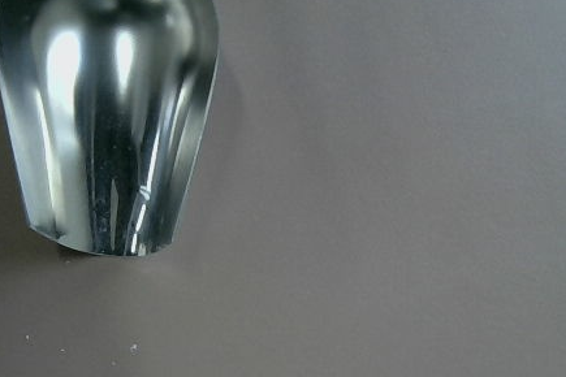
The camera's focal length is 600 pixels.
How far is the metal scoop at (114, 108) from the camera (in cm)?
26.4
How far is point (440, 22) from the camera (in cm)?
29.7
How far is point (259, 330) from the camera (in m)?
0.307
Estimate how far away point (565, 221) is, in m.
0.306
